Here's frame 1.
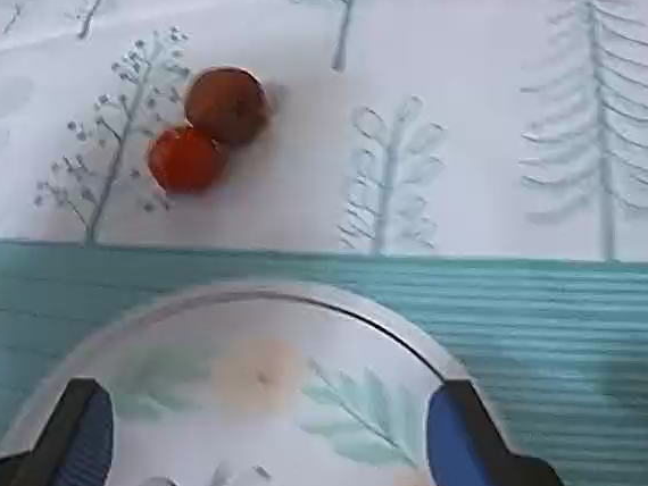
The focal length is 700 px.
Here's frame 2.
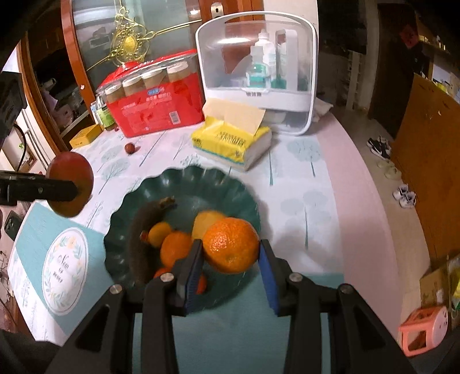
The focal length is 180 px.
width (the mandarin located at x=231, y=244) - 3.7 cm
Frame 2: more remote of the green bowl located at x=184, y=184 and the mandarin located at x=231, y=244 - the green bowl
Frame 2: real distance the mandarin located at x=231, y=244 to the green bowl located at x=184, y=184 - 21.2 cm
